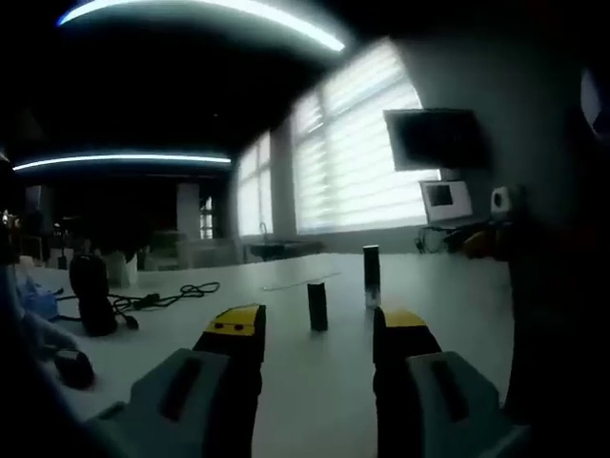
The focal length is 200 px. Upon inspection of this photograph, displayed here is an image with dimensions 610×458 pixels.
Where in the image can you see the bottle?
(372, 276)

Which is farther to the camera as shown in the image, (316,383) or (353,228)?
(353,228)

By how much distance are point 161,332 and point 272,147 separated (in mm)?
3037

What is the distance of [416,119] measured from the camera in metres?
0.902

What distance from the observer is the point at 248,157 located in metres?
3.713

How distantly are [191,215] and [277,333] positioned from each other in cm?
506.9

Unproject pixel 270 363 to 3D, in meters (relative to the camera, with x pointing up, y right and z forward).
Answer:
(-0.185, -0.054, 0.214)

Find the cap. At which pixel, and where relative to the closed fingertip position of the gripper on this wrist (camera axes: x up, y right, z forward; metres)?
(317, 307), offset (-0.084, 0.013, 0.173)

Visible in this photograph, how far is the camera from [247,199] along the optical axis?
3686 millimetres

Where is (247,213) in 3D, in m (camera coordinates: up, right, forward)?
(0.158, -1.209, 3.705)

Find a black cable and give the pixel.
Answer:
(153, 297)

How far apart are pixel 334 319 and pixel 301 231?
2073mm

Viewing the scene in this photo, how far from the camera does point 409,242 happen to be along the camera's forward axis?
1.345 meters

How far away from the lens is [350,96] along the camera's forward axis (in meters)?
1.717

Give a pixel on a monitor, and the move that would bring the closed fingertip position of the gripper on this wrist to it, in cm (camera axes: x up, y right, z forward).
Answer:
(436,140), offset (48.8, 67.9, 75.7)

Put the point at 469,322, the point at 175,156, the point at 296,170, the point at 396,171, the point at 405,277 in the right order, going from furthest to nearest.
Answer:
the point at 175,156, the point at 296,170, the point at 396,171, the point at 405,277, the point at 469,322

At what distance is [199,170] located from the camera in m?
3.896

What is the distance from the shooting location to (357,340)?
0.844 ft

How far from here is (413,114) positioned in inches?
35.59

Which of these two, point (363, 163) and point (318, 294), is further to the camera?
point (363, 163)

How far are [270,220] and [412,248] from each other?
216.5 cm
